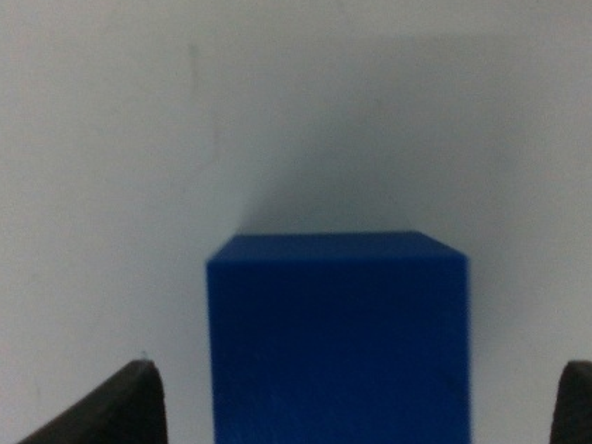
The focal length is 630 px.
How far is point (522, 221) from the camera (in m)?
0.165
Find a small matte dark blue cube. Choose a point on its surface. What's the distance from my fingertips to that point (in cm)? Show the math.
Where the fingertips would meet: at (354, 417), depth ≈ 11.9 cm
Small matte dark blue cube: at (339, 363), depth ≈ 11.4 cm
Forward = object depth − fingertip depth = 11.4 − 11.9 = -0.5 cm
Right of the fingertips ≈ -0.3 cm
Down from the fingertips ≈ -1.1 cm
Total distance = √(forward² + right² + down²) = √((-0.5)² + (-0.3)² + (-1.1)²) = 1.2 cm
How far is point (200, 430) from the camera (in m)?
0.172
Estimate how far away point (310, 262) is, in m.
0.113
